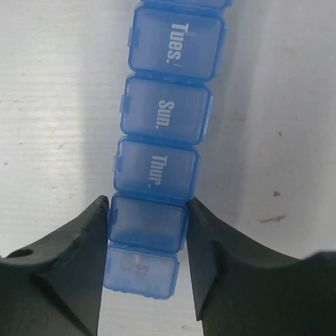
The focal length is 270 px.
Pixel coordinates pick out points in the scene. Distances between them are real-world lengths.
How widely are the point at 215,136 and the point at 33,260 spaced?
116 mm

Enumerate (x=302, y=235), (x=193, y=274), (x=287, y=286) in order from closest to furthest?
(x=287, y=286)
(x=193, y=274)
(x=302, y=235)

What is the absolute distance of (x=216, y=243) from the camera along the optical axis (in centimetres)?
8.5

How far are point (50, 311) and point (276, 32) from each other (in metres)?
0.154

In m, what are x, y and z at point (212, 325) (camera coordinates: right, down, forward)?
(0.014, 0.051, 0.088)

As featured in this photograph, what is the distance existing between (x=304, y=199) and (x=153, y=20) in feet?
0.424

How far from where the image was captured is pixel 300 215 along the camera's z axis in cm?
16.8

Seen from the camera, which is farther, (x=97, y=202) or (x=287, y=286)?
(x=97, y=202)

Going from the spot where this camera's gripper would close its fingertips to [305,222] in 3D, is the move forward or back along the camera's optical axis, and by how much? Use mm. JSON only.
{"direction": "forward", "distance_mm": 21}

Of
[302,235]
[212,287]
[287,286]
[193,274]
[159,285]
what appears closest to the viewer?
[287,286]

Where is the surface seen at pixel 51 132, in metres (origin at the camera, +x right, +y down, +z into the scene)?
(-0.067, -0.020, 0.152)

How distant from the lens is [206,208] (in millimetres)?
125

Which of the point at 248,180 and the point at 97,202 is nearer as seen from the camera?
the point at 97,202

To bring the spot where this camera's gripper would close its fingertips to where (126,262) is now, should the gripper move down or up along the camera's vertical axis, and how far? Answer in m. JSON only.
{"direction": "down", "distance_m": 0.031}

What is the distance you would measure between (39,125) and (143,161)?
0.069 m

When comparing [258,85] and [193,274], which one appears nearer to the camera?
[193,274]

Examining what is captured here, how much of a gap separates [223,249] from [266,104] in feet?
0.326

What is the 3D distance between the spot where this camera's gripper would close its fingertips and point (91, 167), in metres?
0.040

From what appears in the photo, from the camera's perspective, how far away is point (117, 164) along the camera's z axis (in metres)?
0.130

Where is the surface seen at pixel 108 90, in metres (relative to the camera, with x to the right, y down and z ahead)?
(-0.032, -0.042, 0.147)

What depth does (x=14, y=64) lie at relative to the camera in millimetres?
142

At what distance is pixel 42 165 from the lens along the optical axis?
0.516 ft

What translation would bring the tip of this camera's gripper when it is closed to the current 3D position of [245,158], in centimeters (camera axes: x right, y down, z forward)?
(5.5, -2.4, 1.0)

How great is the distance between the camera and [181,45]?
0.115m

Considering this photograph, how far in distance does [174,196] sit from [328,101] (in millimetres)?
99

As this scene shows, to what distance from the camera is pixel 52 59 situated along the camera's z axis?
14.2 cm

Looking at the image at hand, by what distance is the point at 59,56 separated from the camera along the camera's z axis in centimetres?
14.2
